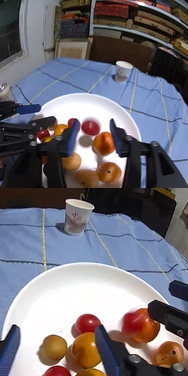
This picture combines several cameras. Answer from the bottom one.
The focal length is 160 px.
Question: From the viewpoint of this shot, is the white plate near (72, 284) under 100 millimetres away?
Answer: no

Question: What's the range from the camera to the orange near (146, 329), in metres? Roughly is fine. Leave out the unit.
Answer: 0.19

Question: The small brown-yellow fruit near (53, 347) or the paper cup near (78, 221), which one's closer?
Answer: small brown-yellow fruit

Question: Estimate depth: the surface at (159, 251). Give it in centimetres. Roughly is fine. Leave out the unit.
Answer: 50

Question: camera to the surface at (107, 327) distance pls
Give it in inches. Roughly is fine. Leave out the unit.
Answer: 8

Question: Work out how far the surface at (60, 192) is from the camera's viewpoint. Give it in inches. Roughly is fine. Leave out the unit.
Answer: 41

